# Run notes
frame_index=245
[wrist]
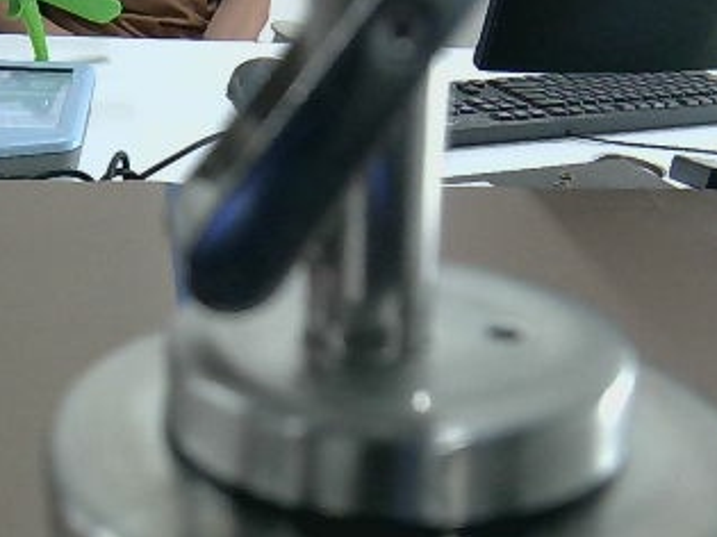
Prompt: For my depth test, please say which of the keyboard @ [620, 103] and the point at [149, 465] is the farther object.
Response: keyboard @ [620, 103]

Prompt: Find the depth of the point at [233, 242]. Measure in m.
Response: 0.145

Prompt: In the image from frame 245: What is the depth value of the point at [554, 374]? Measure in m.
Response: 0.177

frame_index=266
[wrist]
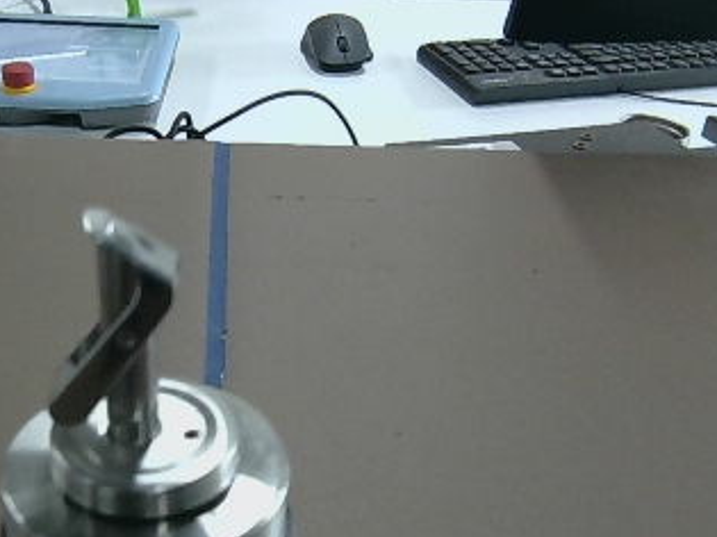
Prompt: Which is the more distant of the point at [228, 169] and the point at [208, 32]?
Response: point at [208, 32]

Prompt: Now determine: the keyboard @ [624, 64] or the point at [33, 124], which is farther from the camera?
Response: keyboard @ [624, 64]

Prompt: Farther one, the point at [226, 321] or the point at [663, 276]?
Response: point at [663, 276]

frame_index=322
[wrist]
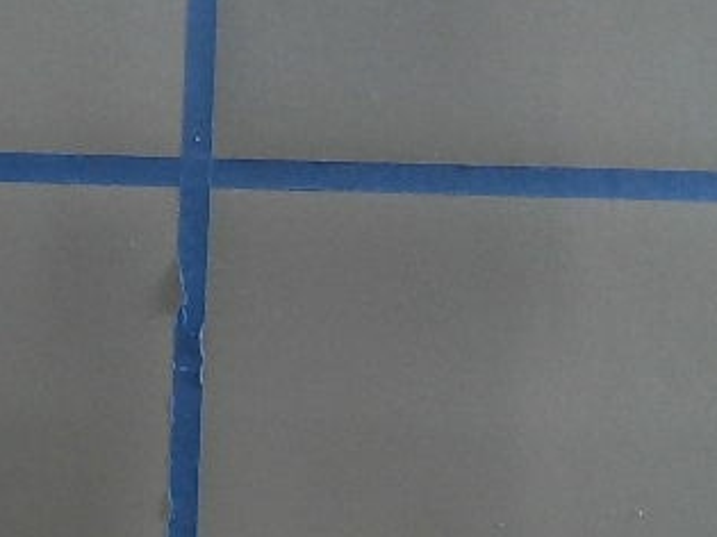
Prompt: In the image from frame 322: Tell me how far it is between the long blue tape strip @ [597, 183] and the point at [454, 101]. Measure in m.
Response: 0.055

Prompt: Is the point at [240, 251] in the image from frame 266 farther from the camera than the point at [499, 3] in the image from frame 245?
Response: Nope.

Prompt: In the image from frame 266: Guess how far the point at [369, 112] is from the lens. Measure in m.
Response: 1.037

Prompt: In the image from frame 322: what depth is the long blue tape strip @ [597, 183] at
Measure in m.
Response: 0.365

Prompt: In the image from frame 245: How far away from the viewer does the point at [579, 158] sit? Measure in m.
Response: 1.006

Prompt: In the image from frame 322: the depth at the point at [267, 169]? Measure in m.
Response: 0.354

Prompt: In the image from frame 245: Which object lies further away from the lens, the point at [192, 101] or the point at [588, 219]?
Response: point at [192, 101]

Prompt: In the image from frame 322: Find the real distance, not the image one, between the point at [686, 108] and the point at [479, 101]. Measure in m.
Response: 0.069

